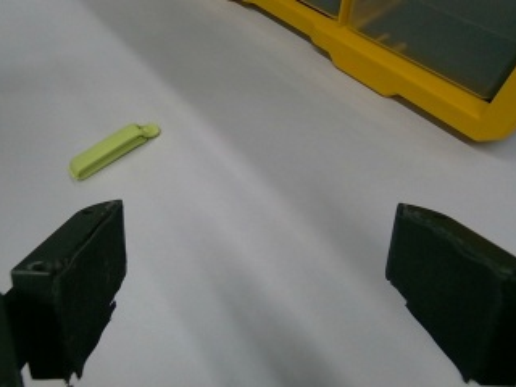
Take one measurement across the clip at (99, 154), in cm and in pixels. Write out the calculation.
Physical size ≈ 6.7 cm
Edge pixels: (70, 173), (152, 123)
Size in the image = sqrt((152 - 70)^2 + (173 - 123)^2) = 96 px
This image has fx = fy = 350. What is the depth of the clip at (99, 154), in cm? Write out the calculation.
Distance from the camera = focal length * physical size / size in the image = 350 * 6.7 / 96 = 24.4 cm
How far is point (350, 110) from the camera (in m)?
0.248
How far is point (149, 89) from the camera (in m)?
0.284
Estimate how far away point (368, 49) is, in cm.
24.9
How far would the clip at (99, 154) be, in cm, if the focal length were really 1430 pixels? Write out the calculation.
Distance from the camera = focal length * physical size / size in the image = 1430 * 6.7 / 96 = 99.8 cm
